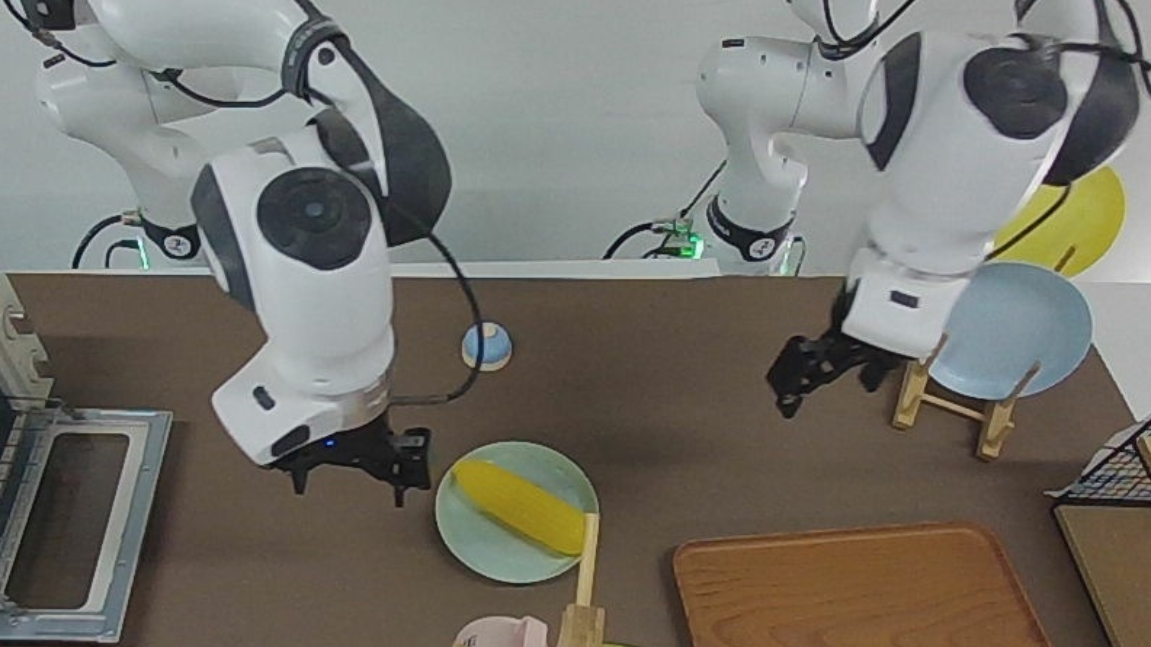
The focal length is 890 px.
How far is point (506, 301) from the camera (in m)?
1.22
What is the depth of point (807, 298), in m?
1.23
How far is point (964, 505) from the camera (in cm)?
104.3
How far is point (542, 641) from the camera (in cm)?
70.0
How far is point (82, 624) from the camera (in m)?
0.89
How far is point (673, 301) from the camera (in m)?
1.23
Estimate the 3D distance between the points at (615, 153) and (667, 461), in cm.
98.7
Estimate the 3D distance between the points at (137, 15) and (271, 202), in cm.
25.8
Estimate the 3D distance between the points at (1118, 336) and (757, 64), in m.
0.62
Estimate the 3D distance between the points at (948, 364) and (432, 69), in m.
1.05
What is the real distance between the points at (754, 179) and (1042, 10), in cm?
55.0
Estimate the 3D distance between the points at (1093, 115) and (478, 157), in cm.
132.5
